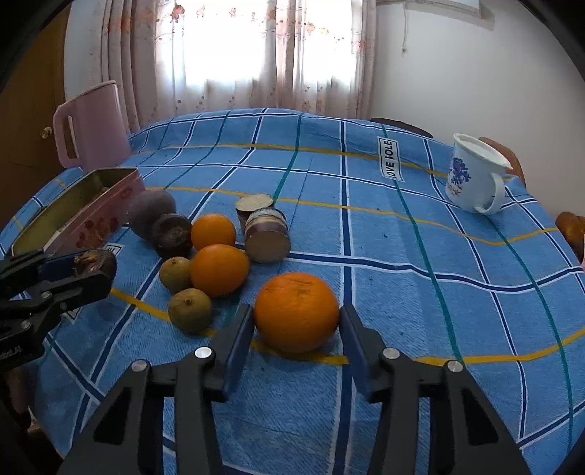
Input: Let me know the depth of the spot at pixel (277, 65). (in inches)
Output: 40.8 in or so.
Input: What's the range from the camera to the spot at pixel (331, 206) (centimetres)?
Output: It's about 22.8 cm away.
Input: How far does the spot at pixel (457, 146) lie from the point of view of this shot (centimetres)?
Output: Depth: 22.2 cm.
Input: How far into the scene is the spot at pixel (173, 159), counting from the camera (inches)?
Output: The depth is 13.8 in.
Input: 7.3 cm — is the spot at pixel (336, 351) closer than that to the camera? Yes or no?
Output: no
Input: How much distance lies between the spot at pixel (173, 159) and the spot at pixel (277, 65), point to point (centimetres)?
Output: Around 120.7 cm, point to point.
